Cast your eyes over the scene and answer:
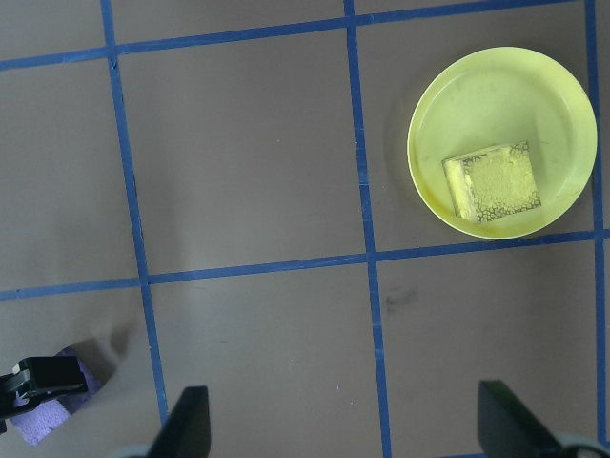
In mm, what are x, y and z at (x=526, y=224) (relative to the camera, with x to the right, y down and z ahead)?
(218, -4, 442)

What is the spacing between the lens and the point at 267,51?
0.437 metres

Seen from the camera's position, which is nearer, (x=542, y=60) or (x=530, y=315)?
(x=542, y=60)

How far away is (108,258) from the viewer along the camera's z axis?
0.467 m

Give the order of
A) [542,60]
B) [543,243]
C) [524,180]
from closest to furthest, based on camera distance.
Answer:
[524,180] → [542,60] → [543,243]

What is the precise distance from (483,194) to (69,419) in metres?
0.499

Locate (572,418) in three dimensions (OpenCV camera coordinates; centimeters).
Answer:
(28.9, 20.9, 48.1)

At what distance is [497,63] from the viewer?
42.9cm

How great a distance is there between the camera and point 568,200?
43.4cm

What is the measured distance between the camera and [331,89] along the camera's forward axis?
1.446 feet

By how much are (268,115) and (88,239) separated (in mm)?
230

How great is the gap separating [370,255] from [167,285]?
0.714ft

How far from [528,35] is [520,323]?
0.293m

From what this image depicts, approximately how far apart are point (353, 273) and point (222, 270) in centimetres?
13.8

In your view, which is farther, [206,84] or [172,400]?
[172,400]

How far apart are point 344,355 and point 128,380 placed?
0.239 meters

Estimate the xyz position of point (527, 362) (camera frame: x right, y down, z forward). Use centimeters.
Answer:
(23.6, 14.4, 47.4)

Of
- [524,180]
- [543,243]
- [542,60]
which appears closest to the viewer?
[524,180]

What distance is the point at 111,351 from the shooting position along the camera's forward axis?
1.576ft

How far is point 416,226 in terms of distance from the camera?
17.99 inches

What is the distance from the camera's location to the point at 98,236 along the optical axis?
1.522 ft

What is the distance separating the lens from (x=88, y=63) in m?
0.441
